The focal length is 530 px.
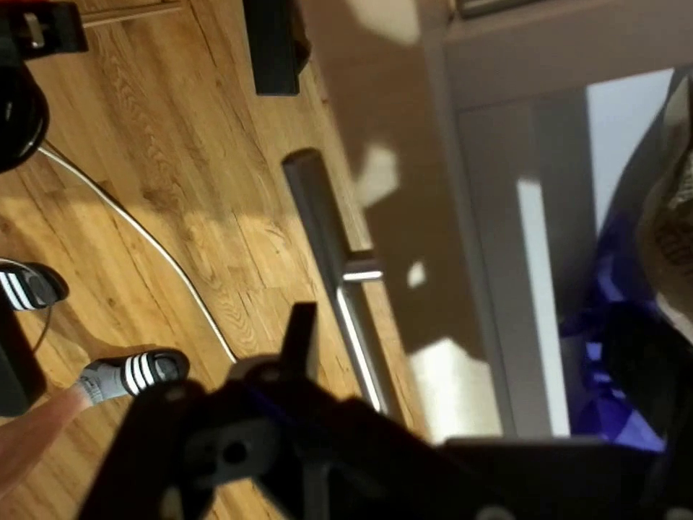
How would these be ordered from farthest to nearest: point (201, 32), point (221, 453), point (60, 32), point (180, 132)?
1. point (180, 132)
2. point (201, 32)
3. point (60, 32)
4. point (221, 453)

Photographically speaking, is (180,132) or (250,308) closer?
(180,132)

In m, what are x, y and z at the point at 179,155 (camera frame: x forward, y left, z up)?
(1.047, 0.327, 0.204)

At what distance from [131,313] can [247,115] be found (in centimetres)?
61.0

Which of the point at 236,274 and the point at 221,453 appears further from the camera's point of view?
the point at 236,274

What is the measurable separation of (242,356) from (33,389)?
39.44 inches

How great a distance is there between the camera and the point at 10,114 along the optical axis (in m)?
0.398

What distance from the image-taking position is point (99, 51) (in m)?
0.979

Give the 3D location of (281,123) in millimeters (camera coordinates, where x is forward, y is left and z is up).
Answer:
(961, 116, 246)

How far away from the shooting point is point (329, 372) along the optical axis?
4.032ft

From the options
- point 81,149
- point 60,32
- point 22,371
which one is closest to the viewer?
point 60,32

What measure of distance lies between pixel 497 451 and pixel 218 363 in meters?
1.282

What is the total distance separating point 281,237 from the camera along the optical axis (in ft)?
3.546

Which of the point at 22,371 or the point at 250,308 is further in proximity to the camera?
the point at 250,308

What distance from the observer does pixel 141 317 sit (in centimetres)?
129.3

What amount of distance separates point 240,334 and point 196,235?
0.860 feet

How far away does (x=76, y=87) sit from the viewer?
40.54 inches

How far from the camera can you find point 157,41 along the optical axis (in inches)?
37.06

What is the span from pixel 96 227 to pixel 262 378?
3.944 feet

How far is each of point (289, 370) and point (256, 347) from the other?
115.9 centimetres

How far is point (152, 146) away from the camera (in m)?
1.052

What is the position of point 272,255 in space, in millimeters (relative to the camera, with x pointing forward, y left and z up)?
(1109, 154, 10)

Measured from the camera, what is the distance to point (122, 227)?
1.168 metres
